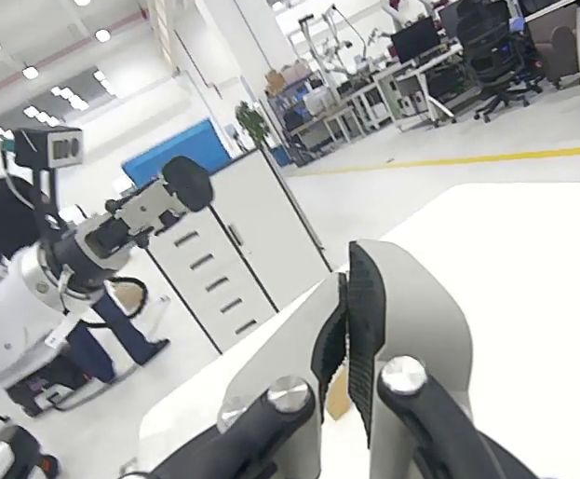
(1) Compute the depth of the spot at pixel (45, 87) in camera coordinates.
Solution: 244.6 inches
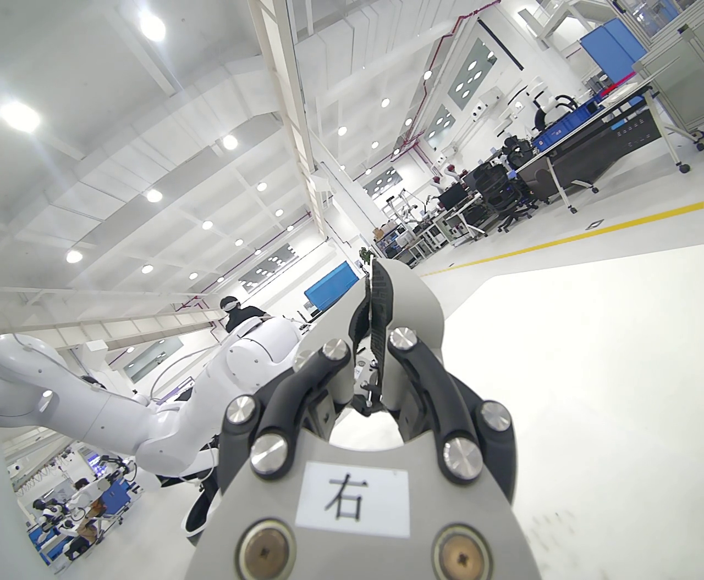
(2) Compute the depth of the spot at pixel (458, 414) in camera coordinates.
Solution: 2.6 inches
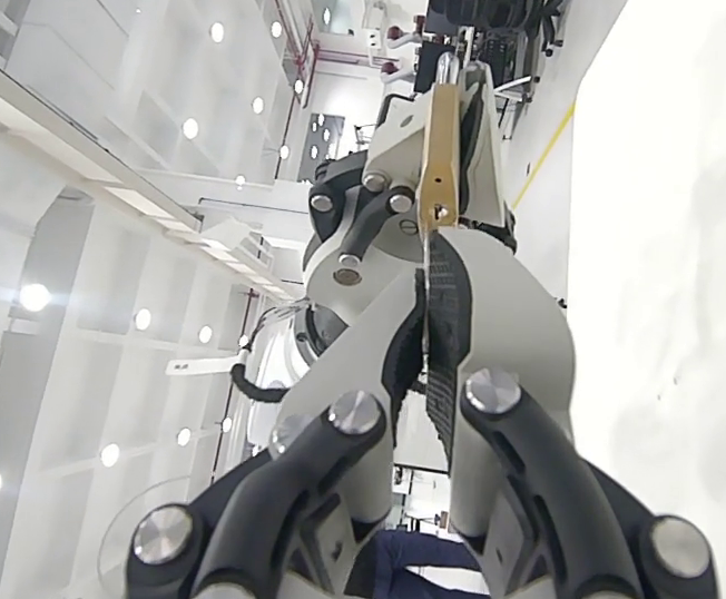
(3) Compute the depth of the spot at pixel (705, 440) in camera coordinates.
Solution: 10.7 inches
